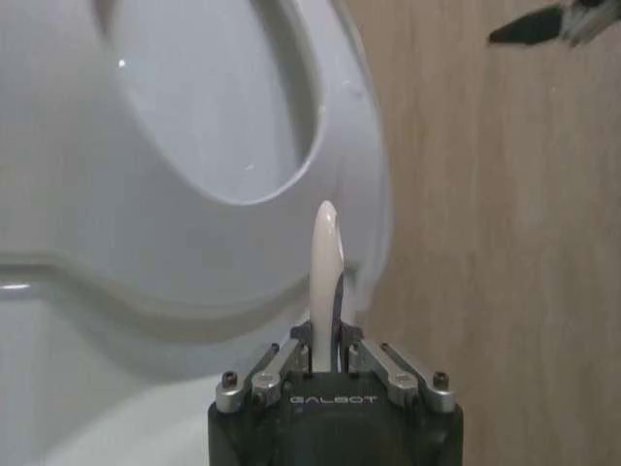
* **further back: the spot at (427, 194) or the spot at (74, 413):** spot at (427, 194)
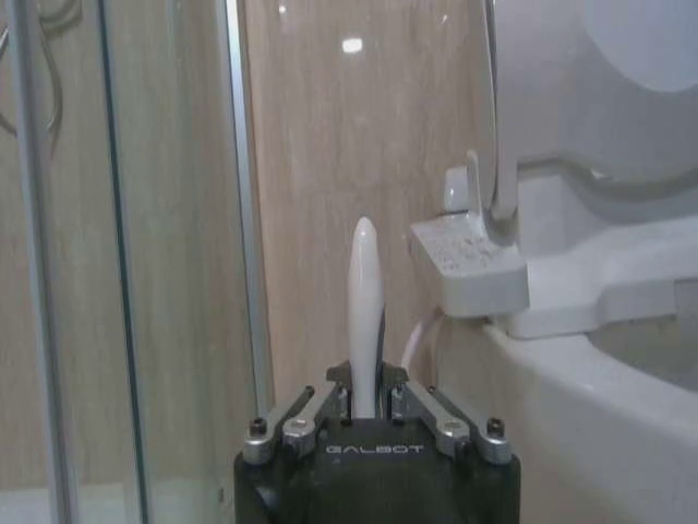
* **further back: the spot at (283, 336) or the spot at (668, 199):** spot at (283, 336)
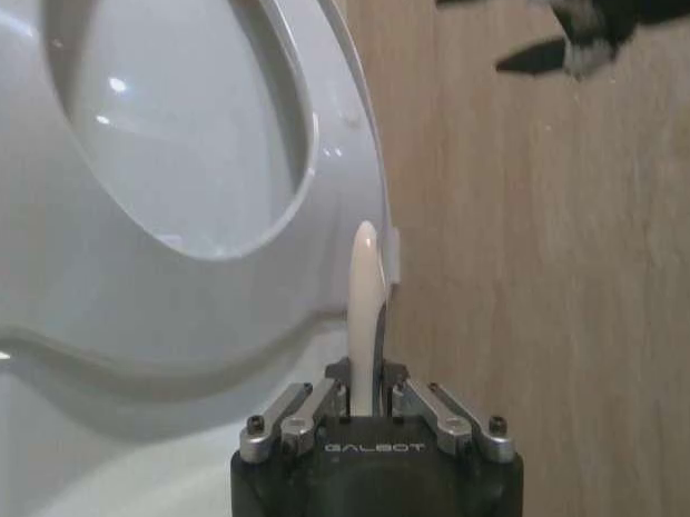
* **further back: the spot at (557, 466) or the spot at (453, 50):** spot at (453, 50)
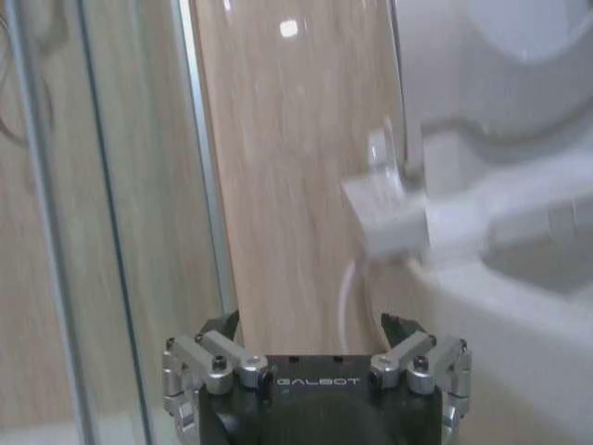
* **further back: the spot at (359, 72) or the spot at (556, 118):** spot at (359, 72)
